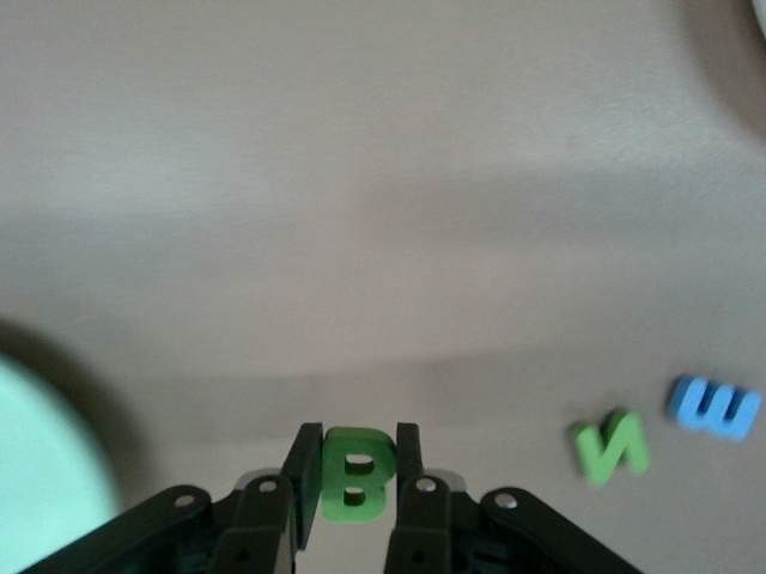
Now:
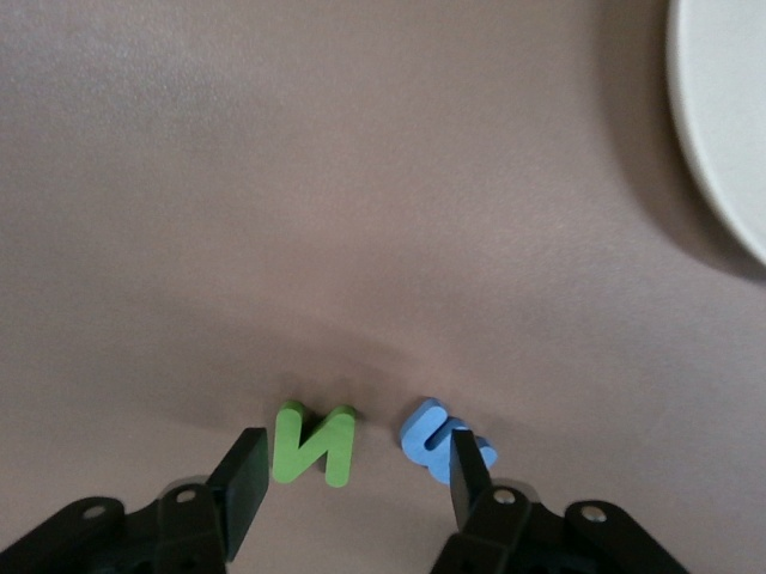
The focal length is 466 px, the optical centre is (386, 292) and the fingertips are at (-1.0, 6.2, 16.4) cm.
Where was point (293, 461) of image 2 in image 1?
[604, 466]
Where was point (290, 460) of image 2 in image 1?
[602, 467]
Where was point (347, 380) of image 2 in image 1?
[613, 389]
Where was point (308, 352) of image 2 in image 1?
[576, 382]
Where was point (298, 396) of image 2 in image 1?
[582, 417]
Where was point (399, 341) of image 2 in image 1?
[639, 342]
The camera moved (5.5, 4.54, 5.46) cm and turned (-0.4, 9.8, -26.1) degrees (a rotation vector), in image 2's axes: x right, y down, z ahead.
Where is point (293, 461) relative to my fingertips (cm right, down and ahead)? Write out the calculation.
In image 1: (604, 466)
Lens distortion: small
Corrected for the turn = (604, 466) rotated by (0.4, -9.8, 26.1) degrees = (425, 511)
Shift in x = 425 - 293 = 132 px
Pixels from centre = 425 - 386 = 39 px
Depth = (focal length × move right - pixels from centre × move ahead) / shift = (466 × 5.5 - 39 × 5.46) / 132 = (2563 - 212.94) / 132 = 2350.06 / 132 = 17.8 cm
Right of the camera = (x - centre x) × depth / focal length = (293 - 386) × 17.8 / 466 = -3.6 cm
Down from the camera = (y - centre y) × depth / focal length = (461 - 292) × 17.8 / 466 = 6.5 cm
From the fingertips = (right, down, depth) - fingertips = (-3.6, 6.5, 17.8) - (-1.0, 6.2, 16.4) = (-2.6, 0.3, 1.4) cm
Is that point where the fingertips would close? maybe
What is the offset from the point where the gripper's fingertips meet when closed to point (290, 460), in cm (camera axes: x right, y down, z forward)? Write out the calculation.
In image 1: (602, 467)
Lens distortion: small
Corrected for the turn = (602, 467) rotated by (0.4, -9.8, 26.1) degrees = (422, 512)
Shift in x = 422 - 290 = 132 px
Pixels from centre = 422 - 386 = 36 px
Depth = (focal length × move right - pixels from centre × move ahead) / shift = (466 × 5.5 - 36 × 5.46) / 132 = (2563 - 196.56) / 132 = 2366.44 / 132 = 17.9 cm
Right of the camera = (x - centre x) × depth / focal length = (290 - 386) × 17.9 / 466 = -3.7 cm
Down from the camera = (y - centre y) × depth / focal length = (460 - 292) × 17.9 / 466 = 6.5 cm
From the fingertips = (right, down, depth) - fingertips = (-3.7, 6.5, 17.9) - (-1.0, 6.2, 16.4) = (-2.7, 0.3, 1.5) cm
Is that point where the fingertips would close? maybe
